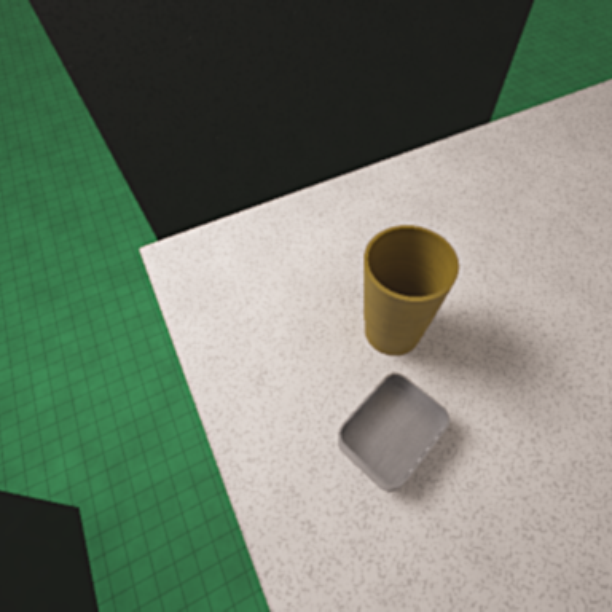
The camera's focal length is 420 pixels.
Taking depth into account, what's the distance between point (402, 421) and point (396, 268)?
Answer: 11.0 cm.
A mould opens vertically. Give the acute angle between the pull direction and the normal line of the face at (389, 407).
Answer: 0 deg.
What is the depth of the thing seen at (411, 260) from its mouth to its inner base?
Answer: 8.8 cm.
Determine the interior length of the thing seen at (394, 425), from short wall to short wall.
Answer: 6.3 cm.
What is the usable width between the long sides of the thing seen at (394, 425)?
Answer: 5.0 cm.
